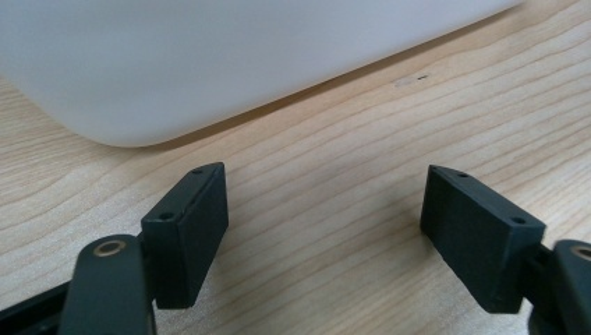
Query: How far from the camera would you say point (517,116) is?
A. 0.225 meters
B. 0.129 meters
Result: B
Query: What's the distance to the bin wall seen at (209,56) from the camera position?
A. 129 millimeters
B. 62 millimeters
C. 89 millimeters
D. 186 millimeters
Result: C
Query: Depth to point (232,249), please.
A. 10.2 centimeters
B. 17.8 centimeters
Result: A
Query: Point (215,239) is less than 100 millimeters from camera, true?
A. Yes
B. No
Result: A
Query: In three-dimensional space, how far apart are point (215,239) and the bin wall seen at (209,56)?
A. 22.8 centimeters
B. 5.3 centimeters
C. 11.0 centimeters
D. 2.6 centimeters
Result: B
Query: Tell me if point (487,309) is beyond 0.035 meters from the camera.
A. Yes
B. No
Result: A
